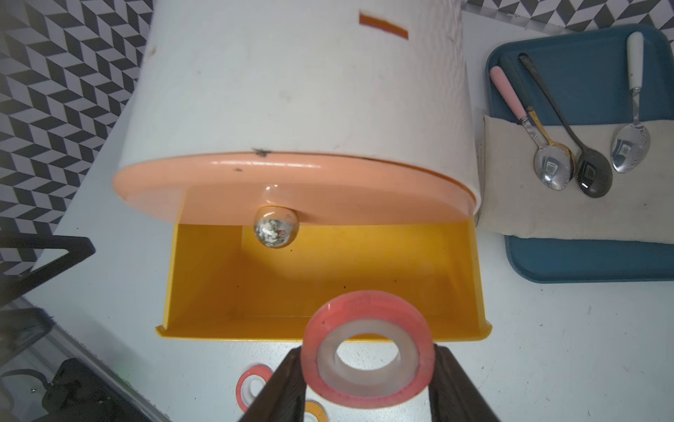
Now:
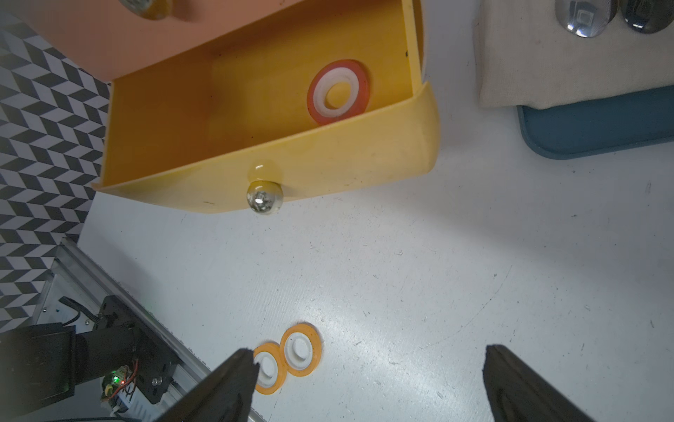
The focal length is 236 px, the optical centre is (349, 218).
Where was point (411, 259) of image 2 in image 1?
hidden
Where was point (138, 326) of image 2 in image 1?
[110, 397]
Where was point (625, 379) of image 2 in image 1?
out of view
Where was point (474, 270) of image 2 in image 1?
[465, 364]
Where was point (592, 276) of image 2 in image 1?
[551, 377]
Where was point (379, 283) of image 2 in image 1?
hidden
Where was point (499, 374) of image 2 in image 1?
on the gripper
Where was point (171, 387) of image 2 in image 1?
out of view
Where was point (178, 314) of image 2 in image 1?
[165, 385]
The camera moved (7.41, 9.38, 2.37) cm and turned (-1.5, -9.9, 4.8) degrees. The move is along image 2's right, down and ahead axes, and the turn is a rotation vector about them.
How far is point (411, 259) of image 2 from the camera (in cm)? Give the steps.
Match in image 1: hidden, so can't triangulate
Depth by eye: about 25.3 cm
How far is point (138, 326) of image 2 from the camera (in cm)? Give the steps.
Match in image 1: (110, 397)
Lens distortion: small, but non-square pixels can throw off triangulation
Depth by eye: about 36.5 cm
